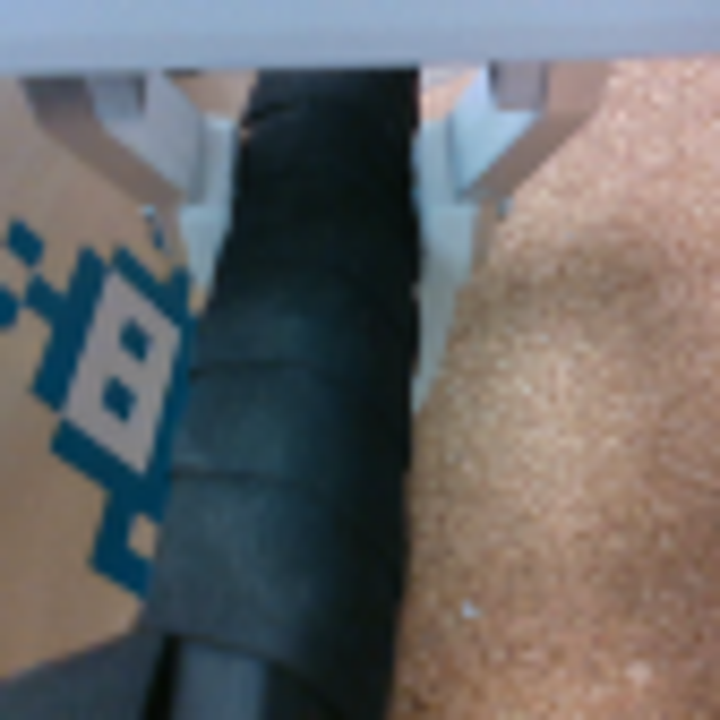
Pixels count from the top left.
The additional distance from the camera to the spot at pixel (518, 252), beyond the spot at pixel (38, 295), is 15.3 centimetres.
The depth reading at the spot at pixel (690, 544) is 23.8 centimetres.
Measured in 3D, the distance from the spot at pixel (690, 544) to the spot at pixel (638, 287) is 9.3 centimetres.
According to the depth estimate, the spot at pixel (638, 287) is 29.6 centimetres from the camera.
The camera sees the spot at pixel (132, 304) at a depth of 19.8 centimetres.
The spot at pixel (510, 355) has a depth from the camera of 30.4 centimetres.
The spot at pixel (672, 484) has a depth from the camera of 25.0 centimetres.
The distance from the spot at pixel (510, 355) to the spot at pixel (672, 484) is 7.4 centimetres.
